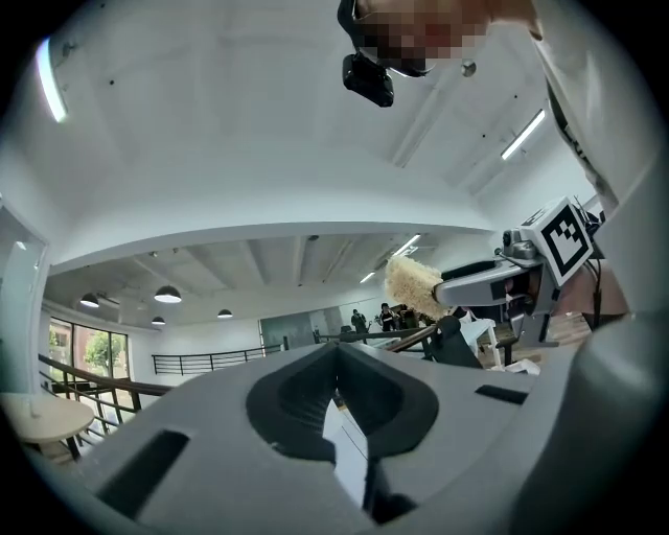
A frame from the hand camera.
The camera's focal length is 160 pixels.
**Guess how far the scrubber at [409, 287] is from the lens. Measure in m. Leave out the unit.**
0.16

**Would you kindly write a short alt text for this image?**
Fisheye view past a grey gripper into a bright white room, with a fluffy cream-coloured item on the right.

**Where along the depth axis is point [410, 171], counting from the camera in m? Leave out the unit.**
2.43

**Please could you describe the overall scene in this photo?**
This is a fisheye view of a bright, white-walled indoor space with ceiling lights, hanging lamps, dark railings and windows on the left. A grey and black gripper fills the foreground, and a device with a fluffy cream-coloured item and a black-and-white square marker is on the right. A person leans in from above, with their face blurred out, and a few people can be seen in the background.

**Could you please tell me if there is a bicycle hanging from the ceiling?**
No, there isn't.

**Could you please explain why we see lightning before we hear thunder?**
Light travels through air much faster than sound, so the flash reaches us first.

